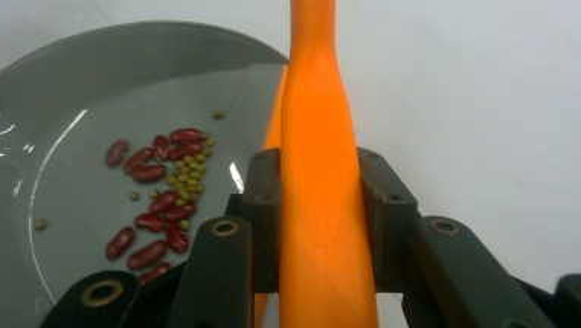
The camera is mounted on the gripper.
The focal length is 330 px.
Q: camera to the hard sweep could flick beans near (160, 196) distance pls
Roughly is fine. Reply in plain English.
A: The distance from the camera to the hard sweep could flick beans near (160, 196) is 16 centimetres.
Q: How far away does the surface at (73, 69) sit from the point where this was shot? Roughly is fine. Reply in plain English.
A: From the viewpoint of this photo, the surface at (73, 69) is 19 centimetres away.
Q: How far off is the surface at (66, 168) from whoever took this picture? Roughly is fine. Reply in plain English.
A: The surface at (66, 168) appears at a camera distance of 17 centimetres.
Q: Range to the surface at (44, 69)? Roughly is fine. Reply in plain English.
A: The camera is separated from the surface at (44, 69) by 18 centimetres.
